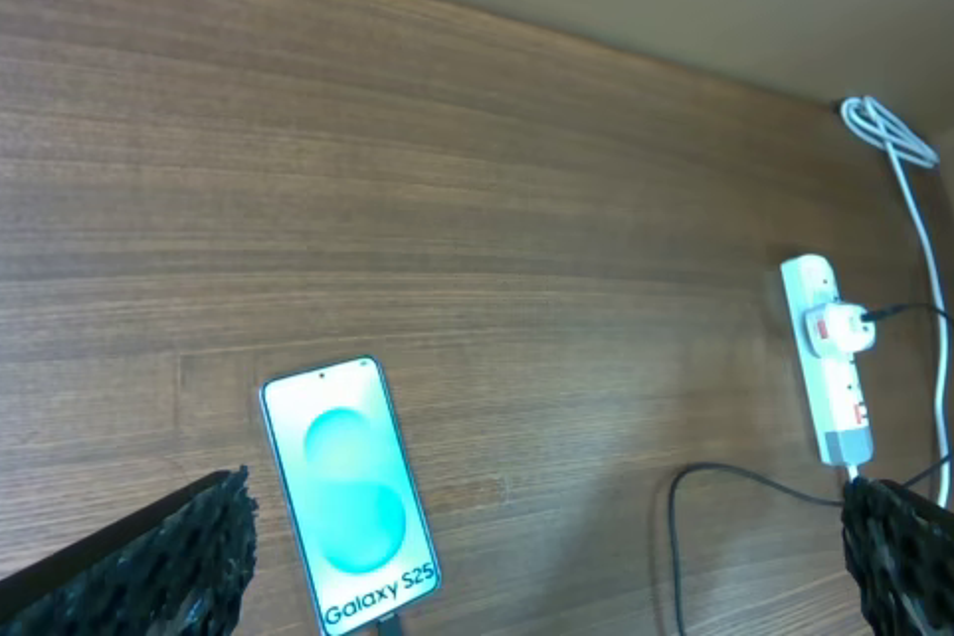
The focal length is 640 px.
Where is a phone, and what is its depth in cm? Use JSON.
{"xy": [365, 539], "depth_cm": 36.3}
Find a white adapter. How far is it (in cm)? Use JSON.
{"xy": [834, 331], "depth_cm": 58.9}
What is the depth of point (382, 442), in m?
0.384
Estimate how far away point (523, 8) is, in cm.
55.1
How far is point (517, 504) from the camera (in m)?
0.429
